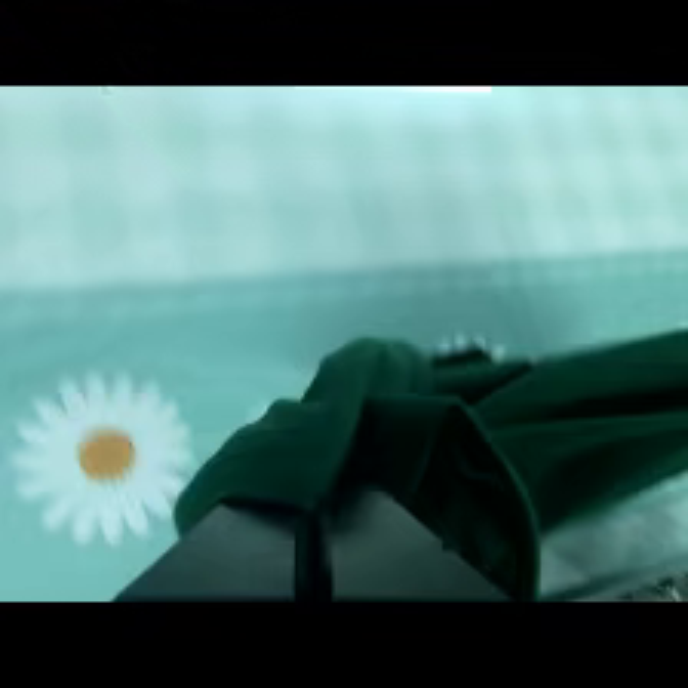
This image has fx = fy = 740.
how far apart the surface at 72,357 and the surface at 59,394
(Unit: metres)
~0.027 m
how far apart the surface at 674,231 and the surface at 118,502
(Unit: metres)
~0.637 m
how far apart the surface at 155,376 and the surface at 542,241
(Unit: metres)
~0.400 m
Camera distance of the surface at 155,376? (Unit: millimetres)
Around 527 mm.
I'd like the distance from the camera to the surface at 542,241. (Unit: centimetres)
71.2 cm, roughly.
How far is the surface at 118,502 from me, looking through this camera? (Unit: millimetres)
Depth: 493 mm.
